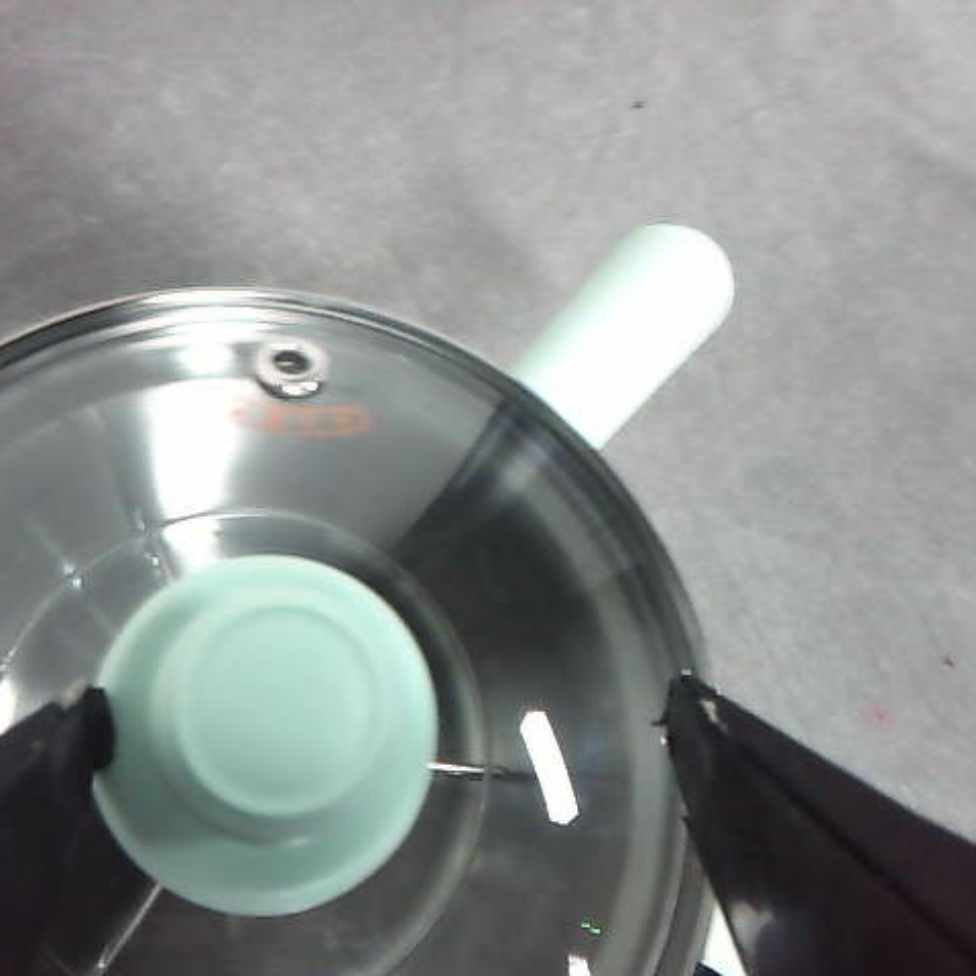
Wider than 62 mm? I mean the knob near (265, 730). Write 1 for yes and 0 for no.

0

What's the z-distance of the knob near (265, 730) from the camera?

11.3 cm

